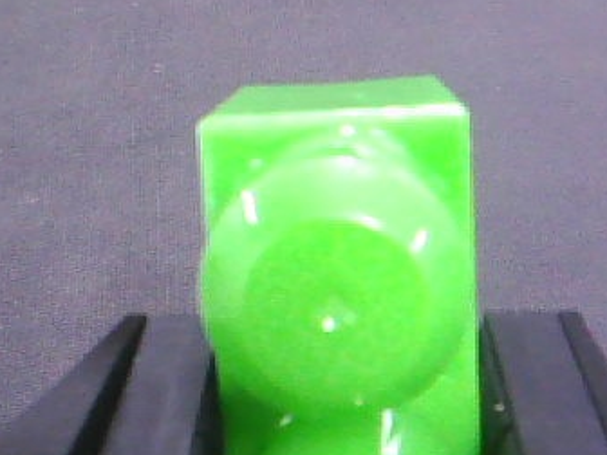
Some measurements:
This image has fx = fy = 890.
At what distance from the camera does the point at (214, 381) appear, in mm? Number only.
106
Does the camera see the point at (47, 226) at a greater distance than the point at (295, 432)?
Yes
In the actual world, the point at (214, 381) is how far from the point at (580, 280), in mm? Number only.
415
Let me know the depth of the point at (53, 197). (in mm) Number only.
536
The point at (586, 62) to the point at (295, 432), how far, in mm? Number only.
541
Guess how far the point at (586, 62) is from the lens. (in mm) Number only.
595
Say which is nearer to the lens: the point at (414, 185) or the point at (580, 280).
point at (414, 185)
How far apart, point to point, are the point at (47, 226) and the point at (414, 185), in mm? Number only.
452
